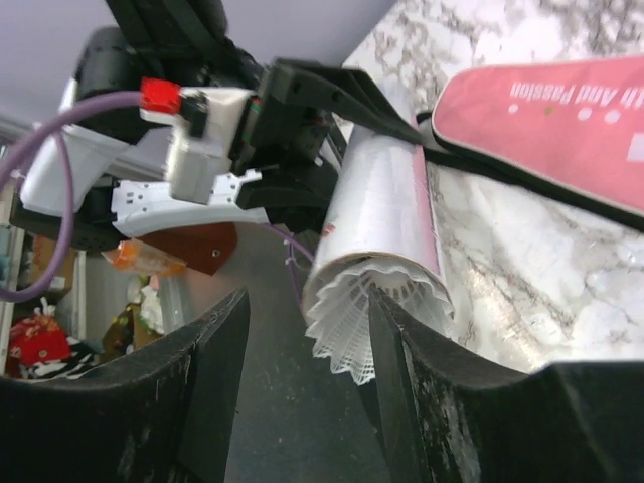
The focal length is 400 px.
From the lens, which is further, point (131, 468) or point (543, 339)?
point (543, 339)

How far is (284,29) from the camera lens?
649 millimetres

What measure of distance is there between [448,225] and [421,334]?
41.1 cm

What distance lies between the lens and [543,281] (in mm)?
397

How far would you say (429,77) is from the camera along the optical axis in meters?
0.551

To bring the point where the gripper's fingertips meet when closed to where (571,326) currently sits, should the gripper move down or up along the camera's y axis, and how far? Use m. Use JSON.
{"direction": "down", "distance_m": 0.059}

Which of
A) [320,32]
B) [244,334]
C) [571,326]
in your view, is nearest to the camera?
[244,334]

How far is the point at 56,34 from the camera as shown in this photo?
553 millimetres

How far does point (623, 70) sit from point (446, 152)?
0.620 ft

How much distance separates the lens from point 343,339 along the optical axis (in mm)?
182

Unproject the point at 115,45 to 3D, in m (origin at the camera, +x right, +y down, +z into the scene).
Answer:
(-0.164, -0.155, 0.306)

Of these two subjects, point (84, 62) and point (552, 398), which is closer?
point (552, 398)

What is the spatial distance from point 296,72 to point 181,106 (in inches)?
2.77

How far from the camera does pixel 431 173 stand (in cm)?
51.6

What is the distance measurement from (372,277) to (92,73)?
277mm

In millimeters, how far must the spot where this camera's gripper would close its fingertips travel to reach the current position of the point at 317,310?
32

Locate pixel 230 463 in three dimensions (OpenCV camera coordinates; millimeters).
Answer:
(-159, 373, 665)

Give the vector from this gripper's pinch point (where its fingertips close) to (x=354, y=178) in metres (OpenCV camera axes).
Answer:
(0.024, -0.058, 0.087)

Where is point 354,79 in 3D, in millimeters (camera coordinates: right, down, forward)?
(22, -122, 292)

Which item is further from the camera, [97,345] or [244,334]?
[97,345]

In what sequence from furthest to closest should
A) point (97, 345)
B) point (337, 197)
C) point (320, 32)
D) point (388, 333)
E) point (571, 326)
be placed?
point (97, 345) > point (320, 32) > point (571, 326) > point (337, 197) > point (388, 333)

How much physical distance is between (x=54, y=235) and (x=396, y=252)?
1.521 feet

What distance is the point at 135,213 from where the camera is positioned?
0.492m

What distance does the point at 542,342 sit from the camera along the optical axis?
386mm

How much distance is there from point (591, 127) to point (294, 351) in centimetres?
47.7

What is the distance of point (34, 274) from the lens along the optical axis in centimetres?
192.2

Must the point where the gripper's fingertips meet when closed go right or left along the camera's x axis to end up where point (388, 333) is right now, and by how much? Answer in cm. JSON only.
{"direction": "right", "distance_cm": 2.2}
